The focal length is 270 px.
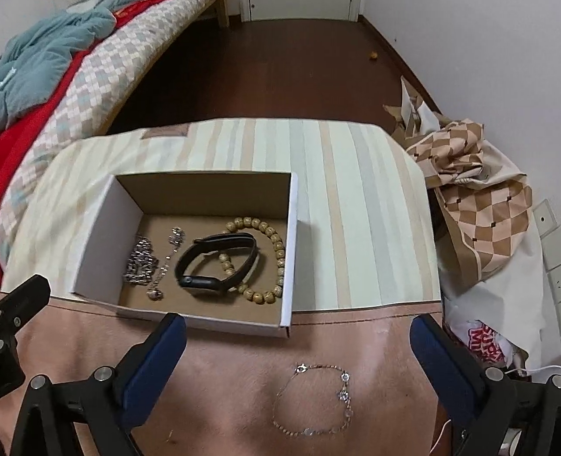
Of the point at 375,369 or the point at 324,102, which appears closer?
the point at 375,369

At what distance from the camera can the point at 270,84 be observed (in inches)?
45.54

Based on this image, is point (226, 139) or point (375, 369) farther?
point (226, 139)

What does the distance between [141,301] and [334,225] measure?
0.207 metres

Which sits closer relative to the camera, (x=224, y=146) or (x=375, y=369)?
(x=375, y=369)

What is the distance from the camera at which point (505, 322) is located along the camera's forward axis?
0.413 m

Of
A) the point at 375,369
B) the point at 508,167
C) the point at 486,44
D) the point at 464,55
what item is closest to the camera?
the point at 375,369

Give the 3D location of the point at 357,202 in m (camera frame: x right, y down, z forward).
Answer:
(0.081, -0.027, 0.277)

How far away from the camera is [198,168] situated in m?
0.311

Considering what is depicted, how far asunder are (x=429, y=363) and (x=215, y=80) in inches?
56.53

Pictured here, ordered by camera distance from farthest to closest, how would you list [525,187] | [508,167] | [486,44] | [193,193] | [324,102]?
1. [324,102]
2. [486,44]
3. [508,167]
4. [525,187]
5. [193,193]

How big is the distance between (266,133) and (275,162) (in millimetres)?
52

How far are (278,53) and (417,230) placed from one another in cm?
149.7

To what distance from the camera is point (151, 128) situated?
14.05 inches

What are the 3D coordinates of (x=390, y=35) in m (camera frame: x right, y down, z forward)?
(0.650, -1.202, 1.260)

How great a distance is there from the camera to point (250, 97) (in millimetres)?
1104

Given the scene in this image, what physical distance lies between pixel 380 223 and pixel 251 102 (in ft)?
3.325

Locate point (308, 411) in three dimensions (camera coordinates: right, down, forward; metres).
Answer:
(0.021, 0.149, 0.184)

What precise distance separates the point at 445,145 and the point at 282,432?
0.615 meters

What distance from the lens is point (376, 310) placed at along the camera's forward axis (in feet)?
0.732

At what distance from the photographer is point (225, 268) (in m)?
0.243

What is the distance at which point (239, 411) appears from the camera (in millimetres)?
186

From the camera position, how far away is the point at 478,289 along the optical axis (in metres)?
0.499
